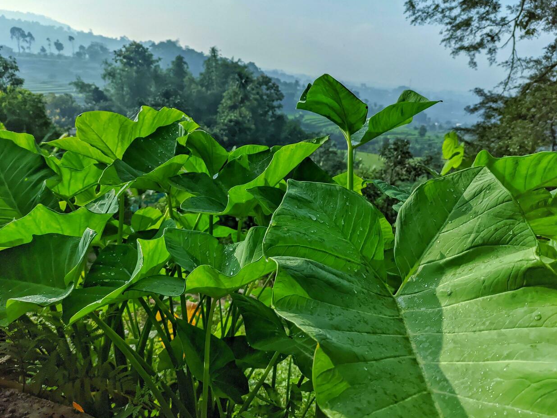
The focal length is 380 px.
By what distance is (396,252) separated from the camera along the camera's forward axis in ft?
0.97

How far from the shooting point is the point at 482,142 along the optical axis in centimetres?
417

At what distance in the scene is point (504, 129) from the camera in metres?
4.08

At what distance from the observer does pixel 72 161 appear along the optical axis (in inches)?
24.9

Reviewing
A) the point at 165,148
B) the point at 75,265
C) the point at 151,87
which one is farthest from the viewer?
the point at 151,87

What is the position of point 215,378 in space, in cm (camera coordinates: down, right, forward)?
(17, -6, 39)

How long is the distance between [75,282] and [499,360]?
0.97ft

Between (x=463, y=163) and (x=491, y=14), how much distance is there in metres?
4.33

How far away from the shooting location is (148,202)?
124 inches

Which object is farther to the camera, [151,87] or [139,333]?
[151,87]

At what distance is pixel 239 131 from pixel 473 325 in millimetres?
4705

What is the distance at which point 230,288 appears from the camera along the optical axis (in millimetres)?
287

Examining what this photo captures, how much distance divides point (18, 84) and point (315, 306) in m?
3.21

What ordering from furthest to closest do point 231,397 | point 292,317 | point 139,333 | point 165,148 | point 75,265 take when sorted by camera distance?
point 139,333 > point 165,148 > point 231,397 > point 75,265 > point 292,317

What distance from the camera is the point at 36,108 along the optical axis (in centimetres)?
254

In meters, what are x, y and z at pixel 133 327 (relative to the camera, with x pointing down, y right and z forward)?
(0.17, -0.21, 0.55)

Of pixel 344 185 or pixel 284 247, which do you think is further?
pixel 344 185

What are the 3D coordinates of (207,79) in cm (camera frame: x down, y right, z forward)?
(-172, -95, 508)

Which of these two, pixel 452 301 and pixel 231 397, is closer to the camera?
pixel 452 301

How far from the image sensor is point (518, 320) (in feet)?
0.74

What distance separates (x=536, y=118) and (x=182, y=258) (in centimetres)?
445

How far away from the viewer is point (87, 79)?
4.63 metres

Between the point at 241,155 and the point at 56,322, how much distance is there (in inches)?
11.2
